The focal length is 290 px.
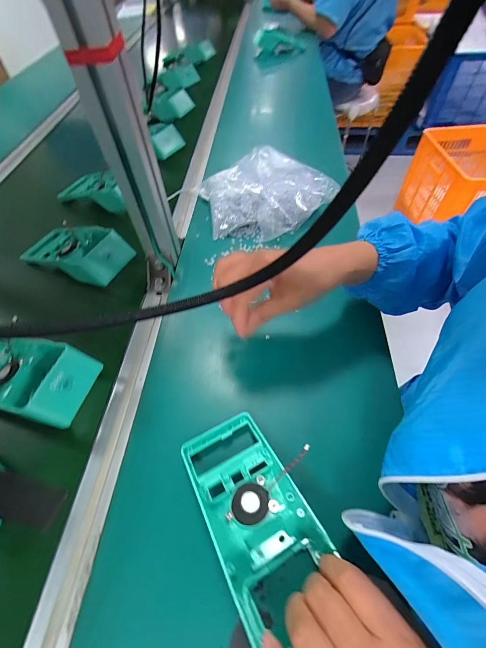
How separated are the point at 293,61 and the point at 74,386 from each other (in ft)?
4.422

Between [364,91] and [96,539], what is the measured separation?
2.007 meters

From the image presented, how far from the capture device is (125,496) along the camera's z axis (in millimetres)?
297

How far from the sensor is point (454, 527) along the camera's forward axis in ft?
0.636

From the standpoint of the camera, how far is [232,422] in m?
0.317

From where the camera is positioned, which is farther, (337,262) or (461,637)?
(337,262)

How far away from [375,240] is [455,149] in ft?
5.633

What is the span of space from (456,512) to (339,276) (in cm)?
20.6

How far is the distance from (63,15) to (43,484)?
1.129 ft

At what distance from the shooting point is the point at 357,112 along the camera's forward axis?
61.75 inches

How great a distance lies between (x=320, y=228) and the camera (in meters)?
0.555

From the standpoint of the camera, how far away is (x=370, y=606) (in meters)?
0.183

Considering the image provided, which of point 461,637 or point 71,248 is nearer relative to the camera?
point 461,637

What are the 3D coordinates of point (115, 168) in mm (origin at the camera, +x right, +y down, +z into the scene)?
(-143, -175, 330)

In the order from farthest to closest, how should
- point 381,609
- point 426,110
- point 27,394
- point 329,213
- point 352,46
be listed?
point 426,110 > point 352,46 > point 329,213 > point 27,394 > point 381,609

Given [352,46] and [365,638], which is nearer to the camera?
[365,638]

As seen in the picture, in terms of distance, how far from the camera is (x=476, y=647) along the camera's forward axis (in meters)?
0.150

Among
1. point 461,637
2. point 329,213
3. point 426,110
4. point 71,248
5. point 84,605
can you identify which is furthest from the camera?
point 426,110

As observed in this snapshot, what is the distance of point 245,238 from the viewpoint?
0.499 m

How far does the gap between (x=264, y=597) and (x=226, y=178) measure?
0.569 metres

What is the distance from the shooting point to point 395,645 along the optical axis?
16.7 centimetres

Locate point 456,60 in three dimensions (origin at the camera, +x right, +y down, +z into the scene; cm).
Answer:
(112.6, -139.2, 155.0)

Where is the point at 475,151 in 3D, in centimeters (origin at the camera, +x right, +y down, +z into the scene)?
(121.8, -90.6, 153.8)
